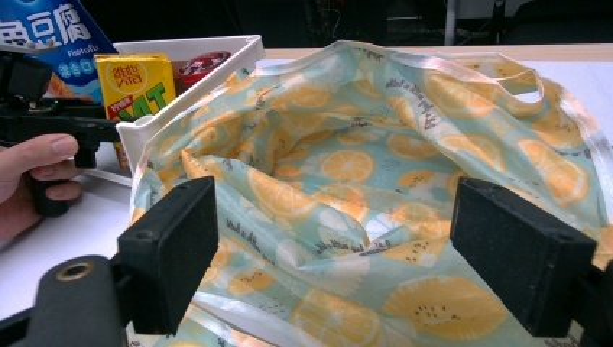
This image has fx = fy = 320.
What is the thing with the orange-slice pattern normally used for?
It is a bag, used for carrying things such as shopping.
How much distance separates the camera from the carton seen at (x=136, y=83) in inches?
Approximately 11.5 in.
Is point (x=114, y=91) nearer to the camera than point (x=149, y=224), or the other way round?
Point (x=149, y=224), it seems.
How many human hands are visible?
One hand
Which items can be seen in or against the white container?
A blue snack packet, a yellow drink carton and a red round item
